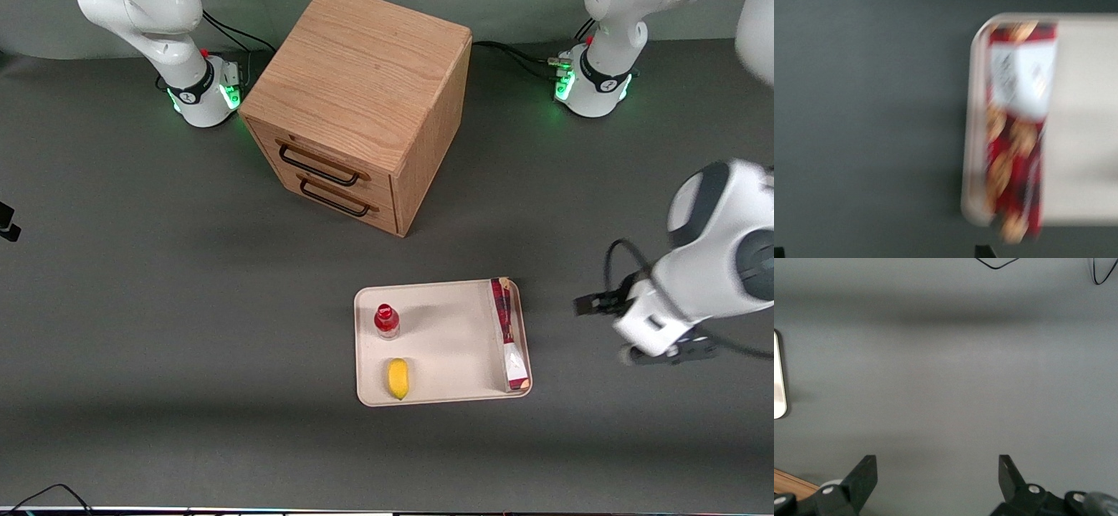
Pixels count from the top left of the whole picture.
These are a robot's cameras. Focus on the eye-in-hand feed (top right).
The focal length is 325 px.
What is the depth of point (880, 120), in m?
0.417
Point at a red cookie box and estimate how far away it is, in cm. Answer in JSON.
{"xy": [1016, 127], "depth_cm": 34.7}
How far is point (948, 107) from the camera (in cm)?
41.3
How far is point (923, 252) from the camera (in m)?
0.473
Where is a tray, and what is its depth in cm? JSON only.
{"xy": [1100, 181], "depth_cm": 44.2}
